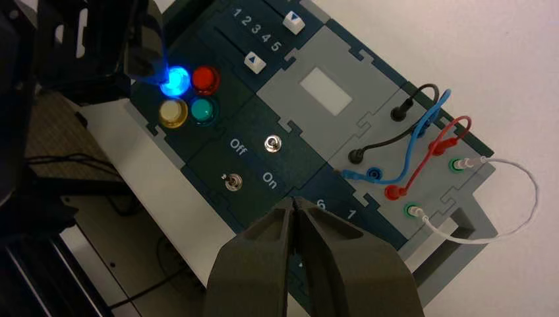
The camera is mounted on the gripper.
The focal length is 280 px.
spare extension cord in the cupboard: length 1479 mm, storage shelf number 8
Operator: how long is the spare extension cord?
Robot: 1479 mm
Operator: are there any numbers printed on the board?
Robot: yes, there are numbers printed on it.
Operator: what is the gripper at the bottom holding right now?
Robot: it doesn't look like it's holding anything, its fingers are just closed together.
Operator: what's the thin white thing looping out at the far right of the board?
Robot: it's a white cable with its ends at the green sockets.
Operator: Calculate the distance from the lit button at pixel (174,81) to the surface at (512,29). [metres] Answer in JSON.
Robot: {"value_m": 0.402}
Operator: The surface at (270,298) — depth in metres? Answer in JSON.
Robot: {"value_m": 0.069}
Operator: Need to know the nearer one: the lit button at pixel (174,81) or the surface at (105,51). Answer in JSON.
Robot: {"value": "surface at (105,51)"}
